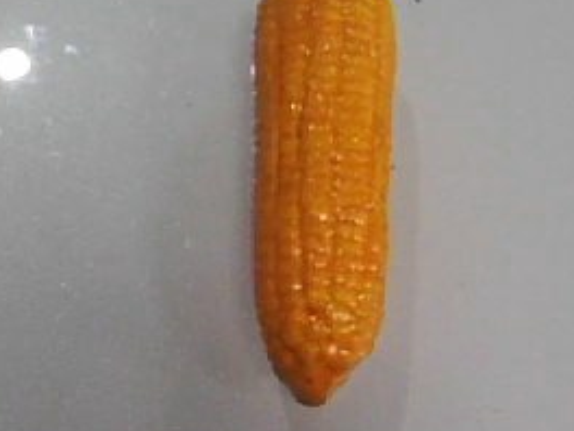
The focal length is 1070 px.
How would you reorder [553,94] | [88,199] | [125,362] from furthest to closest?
1. [553,94]
2. [88,199]
3. [125,362]

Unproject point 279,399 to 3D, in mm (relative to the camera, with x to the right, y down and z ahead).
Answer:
(-2, 55, 317)

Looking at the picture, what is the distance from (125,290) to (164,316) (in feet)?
0.049

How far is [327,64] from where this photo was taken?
1.018 ft

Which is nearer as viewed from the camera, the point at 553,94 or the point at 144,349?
the point at 144,349

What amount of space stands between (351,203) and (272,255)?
0.086 ft

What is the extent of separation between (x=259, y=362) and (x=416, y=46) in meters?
0.122

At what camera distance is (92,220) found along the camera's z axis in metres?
0.336

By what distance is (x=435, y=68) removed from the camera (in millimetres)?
364

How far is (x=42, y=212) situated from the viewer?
33.7 cm

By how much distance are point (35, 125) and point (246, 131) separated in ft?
0.227

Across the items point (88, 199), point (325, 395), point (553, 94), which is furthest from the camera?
point (553, 94)

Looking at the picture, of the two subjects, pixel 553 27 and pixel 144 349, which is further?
pixel 553 27

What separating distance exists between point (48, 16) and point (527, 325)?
0.616 feet

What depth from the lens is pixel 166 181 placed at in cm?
34.3

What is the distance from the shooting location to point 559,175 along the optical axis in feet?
1.150

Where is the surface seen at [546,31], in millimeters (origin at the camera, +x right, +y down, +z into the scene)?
(87, -62, 371)

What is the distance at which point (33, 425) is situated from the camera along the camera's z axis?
12.20 inches

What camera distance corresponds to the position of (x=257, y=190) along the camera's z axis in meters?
0.311

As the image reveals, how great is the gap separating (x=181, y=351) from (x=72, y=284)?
1.59 inches

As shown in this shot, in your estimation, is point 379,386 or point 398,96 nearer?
point 379,386

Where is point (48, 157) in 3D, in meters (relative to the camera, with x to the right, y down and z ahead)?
(-0.077, -0.019, 0.344)

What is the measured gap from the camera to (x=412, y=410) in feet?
1.042
